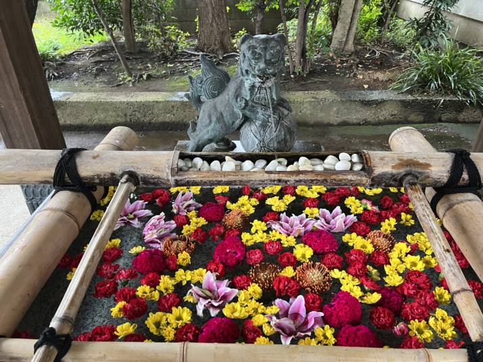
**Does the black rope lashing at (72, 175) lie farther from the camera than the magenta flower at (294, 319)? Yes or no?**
yes

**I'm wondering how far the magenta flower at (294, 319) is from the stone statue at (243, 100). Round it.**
Roughly 75 cm.

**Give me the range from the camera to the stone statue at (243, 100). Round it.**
That's 158 cm.

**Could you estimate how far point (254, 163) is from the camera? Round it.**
Approximately 146 cm.

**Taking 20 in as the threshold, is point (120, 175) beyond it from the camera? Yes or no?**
yes

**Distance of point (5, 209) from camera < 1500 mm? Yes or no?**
no

